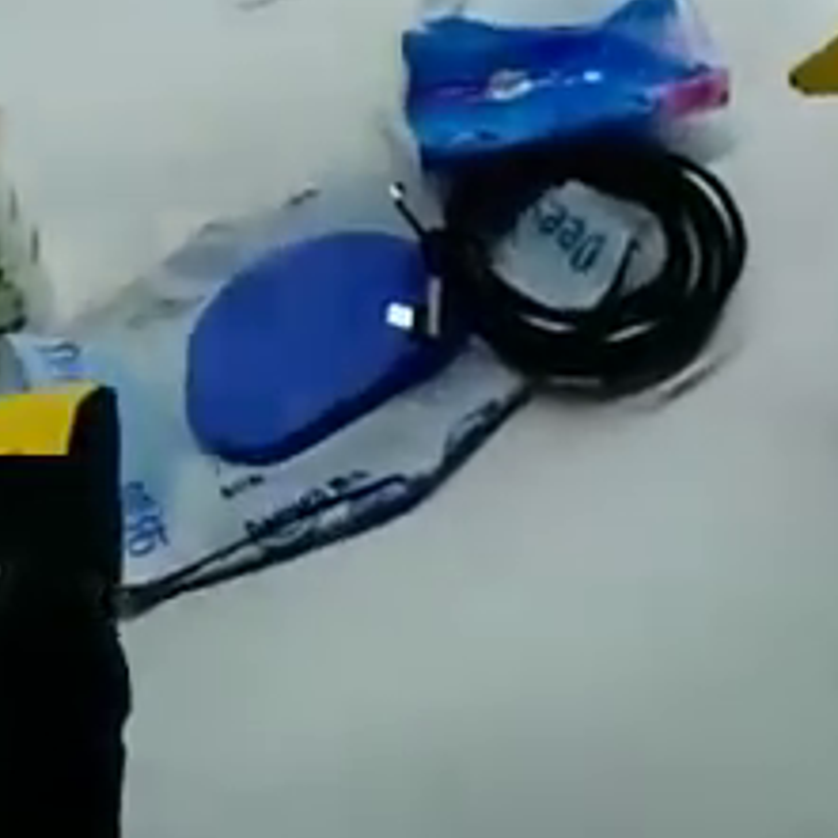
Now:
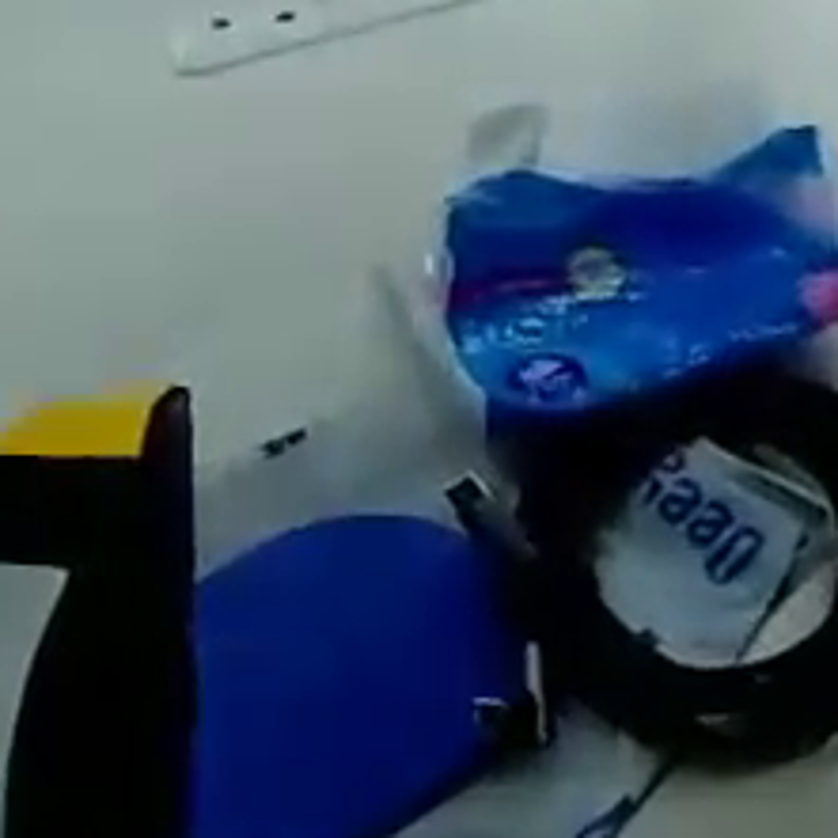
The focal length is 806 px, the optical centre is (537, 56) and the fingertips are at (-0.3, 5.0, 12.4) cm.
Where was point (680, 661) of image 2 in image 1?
[536, 301]
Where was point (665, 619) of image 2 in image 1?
[536, 286]
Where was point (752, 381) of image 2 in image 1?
[608, 138]
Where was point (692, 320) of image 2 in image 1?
[570, 106]
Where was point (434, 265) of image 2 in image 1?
[399, 80]
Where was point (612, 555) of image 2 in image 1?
[505, 252]
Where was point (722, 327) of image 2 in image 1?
[591, 109]
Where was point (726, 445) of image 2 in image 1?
[588, 183]
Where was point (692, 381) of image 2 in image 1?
[562, 135]
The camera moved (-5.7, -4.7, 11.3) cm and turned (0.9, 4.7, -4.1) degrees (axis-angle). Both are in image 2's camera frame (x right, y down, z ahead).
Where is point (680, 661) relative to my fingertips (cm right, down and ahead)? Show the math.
Same point in image 1: (536, 301)
Lens distortion: too large to triangulate
Depth by eye ≈ 14.2 cm
Right of the camera ≈ 3.2 cm
Down from the camera ≈ 13.7 cm
From the fingertips = (right, down, depth) - fingertips = (3.2, 13.7, 14.2) - (-0.3, 5.0, 12.4) = (3.5, 8.7, 1.8) cm
If I closed now, would that point be between the fingertips? no
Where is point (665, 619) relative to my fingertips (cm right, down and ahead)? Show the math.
Same point in image 1: (536, 286)
Lens distortion: too large to triangulate
Depth by eye ≈ 15.1 cm
Right of the camera ≈ 2.9 cm
Down from the camera ≈ 13.0 cm
From the fingertips = (right, down, depth) - fingertips = (2.9, 13.0, 15.1) - (-0.3, 5.0, 12.4) = (3.2, 8.0, 2.7) cm
If I closed now, would that point be between the fingertips? no
